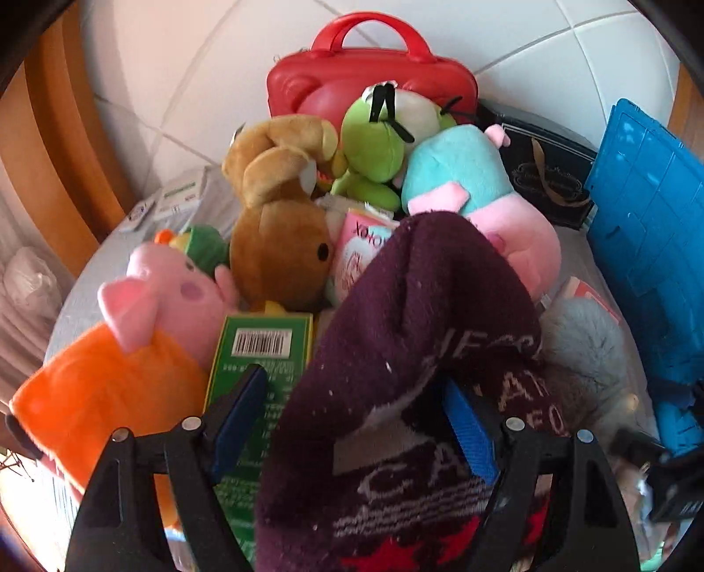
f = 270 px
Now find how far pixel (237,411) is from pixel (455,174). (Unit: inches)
7.6 in.
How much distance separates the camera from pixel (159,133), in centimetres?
35.8 cm.
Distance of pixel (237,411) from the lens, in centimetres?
8.0 cm.
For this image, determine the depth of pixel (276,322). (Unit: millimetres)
132 mm.
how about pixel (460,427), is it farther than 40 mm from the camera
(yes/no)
Yes.
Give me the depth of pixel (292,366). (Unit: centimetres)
11.8 cm.
